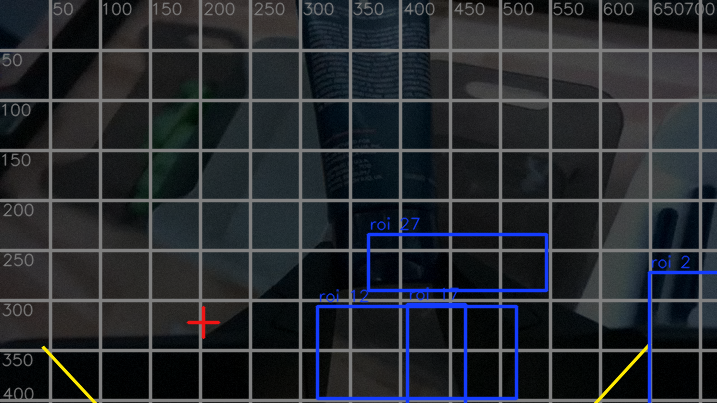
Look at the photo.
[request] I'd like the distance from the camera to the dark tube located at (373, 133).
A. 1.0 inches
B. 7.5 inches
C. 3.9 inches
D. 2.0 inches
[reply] C.
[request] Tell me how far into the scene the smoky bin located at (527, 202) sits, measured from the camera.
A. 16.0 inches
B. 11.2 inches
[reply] B.
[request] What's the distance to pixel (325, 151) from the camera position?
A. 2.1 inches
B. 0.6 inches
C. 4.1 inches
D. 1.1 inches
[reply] C.
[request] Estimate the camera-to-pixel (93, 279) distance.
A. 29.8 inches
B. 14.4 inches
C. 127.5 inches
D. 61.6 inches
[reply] B.
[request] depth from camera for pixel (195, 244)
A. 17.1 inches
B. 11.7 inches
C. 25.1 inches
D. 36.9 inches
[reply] B.
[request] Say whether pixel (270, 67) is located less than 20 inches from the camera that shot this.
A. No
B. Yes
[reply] B.
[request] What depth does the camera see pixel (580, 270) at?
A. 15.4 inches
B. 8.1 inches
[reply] B.
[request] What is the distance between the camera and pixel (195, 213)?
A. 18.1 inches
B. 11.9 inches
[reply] B.
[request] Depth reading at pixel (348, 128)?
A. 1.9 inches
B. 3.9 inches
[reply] B.
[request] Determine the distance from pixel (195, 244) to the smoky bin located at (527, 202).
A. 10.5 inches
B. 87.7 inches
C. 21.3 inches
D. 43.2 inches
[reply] A.
